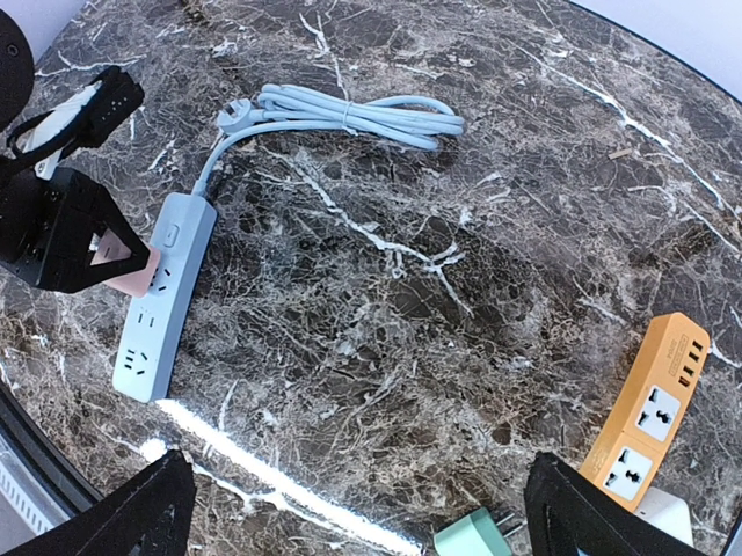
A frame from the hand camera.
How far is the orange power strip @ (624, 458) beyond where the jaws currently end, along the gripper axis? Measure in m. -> About 0.08 meters, forward only.
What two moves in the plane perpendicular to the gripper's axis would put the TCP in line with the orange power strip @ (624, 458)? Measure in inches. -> Aligning the claw with the orange power strip @ (624, 458) in the end effector's frame takes 7 inches to the right and 5 inches down.
